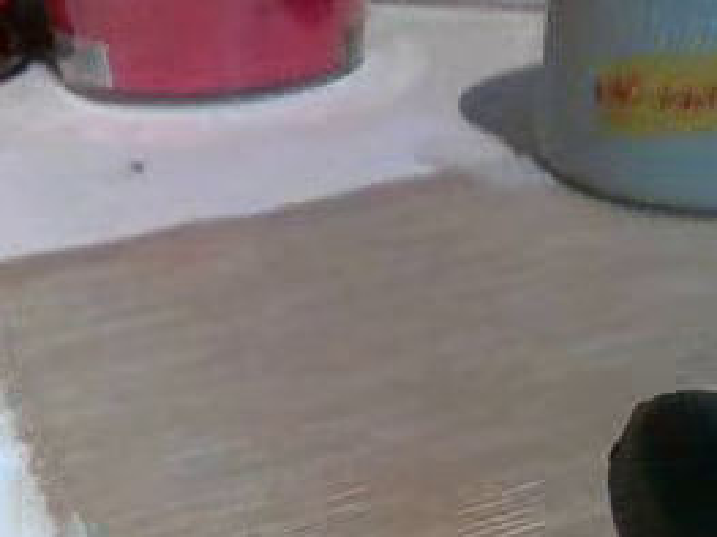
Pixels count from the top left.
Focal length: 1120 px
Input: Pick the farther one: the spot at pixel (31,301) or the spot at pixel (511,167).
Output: That's the spot at pixel (511,167).
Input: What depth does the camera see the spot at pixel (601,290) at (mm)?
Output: The camera is 221 millimetres from the spot at pixel (601,290).
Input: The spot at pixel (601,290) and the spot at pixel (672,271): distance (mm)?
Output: Around 17 millimetres, point to point.
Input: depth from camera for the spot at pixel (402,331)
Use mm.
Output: Maybe 208 millimetres.
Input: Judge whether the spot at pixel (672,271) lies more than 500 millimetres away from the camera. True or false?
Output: false
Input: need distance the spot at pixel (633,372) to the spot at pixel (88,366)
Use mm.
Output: approx 95 millimetres
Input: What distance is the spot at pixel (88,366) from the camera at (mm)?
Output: Somewhere near 198 millimetres.
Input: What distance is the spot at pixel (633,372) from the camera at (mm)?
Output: The depth is 193 millimetres.
